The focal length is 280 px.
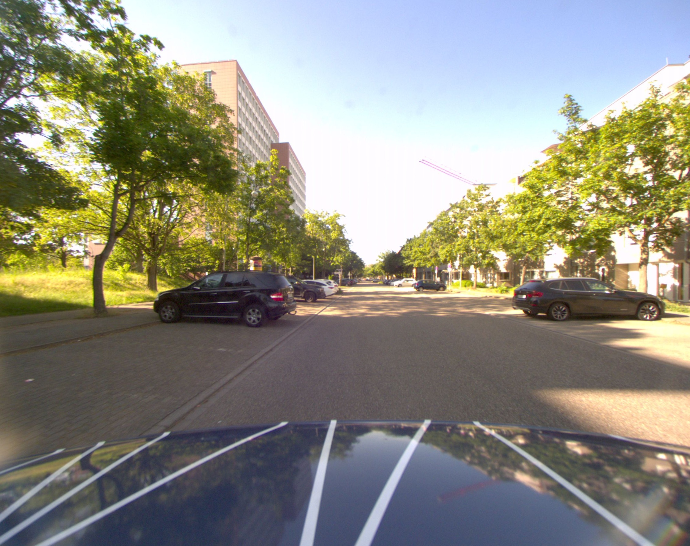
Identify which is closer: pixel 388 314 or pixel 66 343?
pixel 66 343

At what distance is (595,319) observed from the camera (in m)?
11.0

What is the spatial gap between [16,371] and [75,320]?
19.5ft

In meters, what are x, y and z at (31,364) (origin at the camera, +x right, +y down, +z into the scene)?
(-5.71, 1.67, 4.77)

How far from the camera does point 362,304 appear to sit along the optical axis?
1751 cm

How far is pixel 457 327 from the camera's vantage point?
376 inches

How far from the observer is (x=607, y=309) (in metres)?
9.90

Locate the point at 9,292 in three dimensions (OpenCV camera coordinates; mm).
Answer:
(-16045, 939, 12598)

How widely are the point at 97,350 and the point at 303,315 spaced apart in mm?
7443

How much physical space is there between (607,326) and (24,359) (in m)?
15.6

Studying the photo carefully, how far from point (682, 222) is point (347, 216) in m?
22.1

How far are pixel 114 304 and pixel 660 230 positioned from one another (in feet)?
89.9

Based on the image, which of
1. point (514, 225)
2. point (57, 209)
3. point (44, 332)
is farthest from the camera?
point (514, 225)

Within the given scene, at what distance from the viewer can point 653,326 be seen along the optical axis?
9545mm

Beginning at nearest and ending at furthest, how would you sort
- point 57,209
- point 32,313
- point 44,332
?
point 44,332, point 57,209, point 32,313

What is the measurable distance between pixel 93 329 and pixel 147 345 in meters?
2.91

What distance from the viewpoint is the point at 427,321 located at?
1071 centimetres

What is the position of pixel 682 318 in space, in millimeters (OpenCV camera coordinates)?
(12173, 1640, 10523)

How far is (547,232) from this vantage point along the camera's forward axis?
646 inches

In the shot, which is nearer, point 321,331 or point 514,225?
point 321,331

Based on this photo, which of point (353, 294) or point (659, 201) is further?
point (353, 294)

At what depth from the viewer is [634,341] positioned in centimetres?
760

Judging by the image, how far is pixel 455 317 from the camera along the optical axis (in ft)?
39.2
